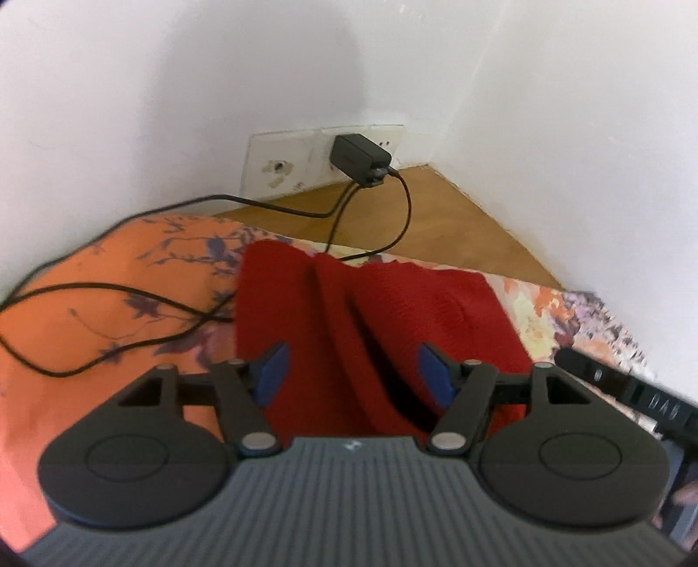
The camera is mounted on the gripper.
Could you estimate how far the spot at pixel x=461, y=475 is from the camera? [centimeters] Around 5.0 centimeters.
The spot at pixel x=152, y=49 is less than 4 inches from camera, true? No.
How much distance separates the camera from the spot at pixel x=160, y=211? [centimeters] The camera is 27.8 centimeters from the spot at pixel x=160, y=211.
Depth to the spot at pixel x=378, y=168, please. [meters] 0.370 meters, roughly.
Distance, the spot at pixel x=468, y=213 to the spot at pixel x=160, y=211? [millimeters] I get 491 millimeters.
